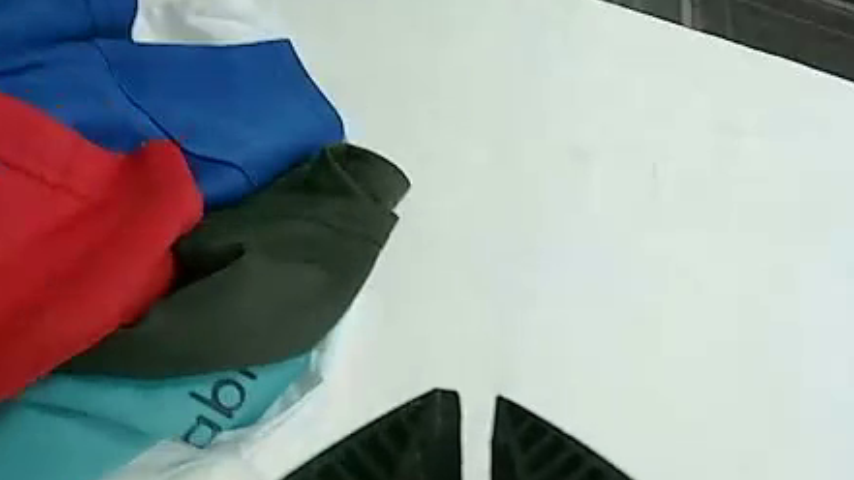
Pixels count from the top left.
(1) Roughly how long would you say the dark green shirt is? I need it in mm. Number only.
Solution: 111
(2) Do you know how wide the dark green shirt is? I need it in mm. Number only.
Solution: 56
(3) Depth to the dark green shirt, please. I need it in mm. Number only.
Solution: 280
